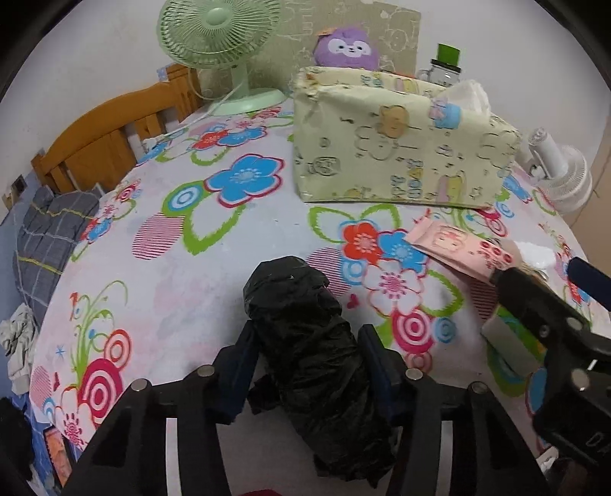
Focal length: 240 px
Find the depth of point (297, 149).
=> Maybe 0.149 m.
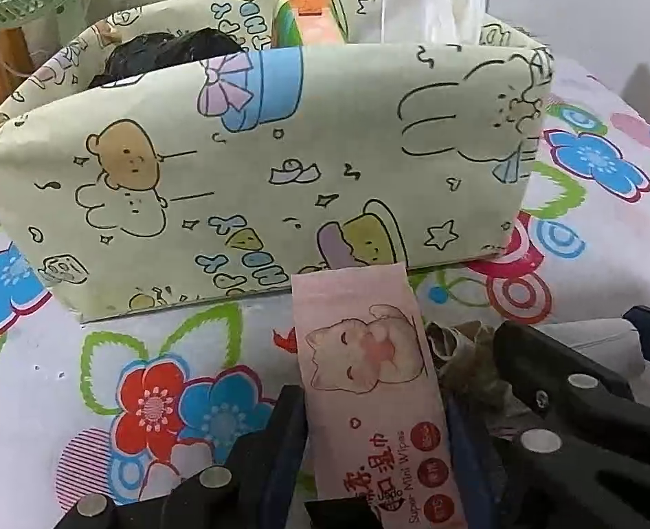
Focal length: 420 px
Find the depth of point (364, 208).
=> Maybe 0.142 m.
